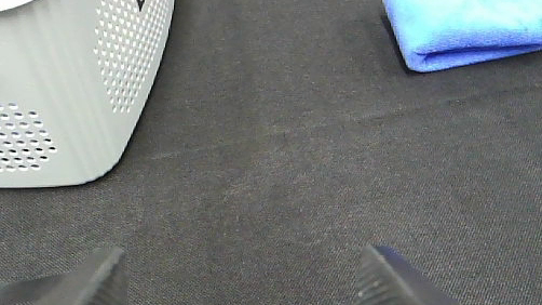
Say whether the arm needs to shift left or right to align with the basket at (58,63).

left

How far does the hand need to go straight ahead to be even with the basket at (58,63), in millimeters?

257

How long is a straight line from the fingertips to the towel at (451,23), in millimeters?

450

